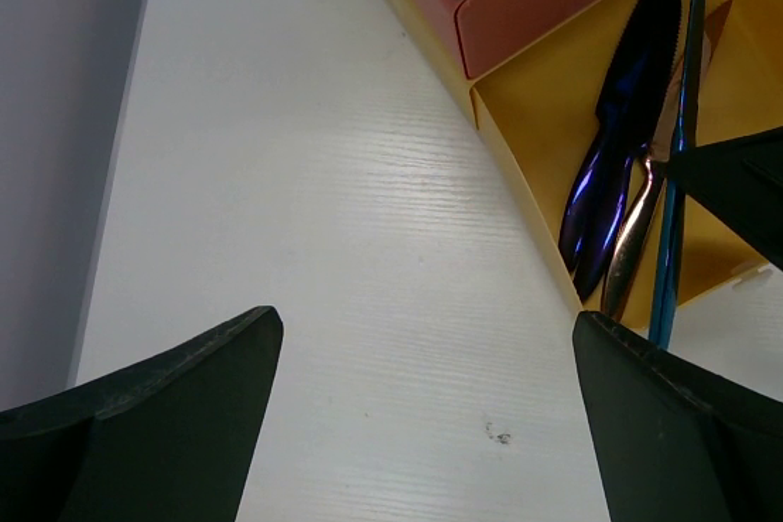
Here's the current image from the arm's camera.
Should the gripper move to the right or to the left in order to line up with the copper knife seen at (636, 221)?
Right

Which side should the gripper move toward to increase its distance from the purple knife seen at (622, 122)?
Left

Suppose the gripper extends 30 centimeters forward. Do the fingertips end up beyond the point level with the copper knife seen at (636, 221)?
Yep

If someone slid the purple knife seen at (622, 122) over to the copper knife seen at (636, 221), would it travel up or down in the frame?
Down

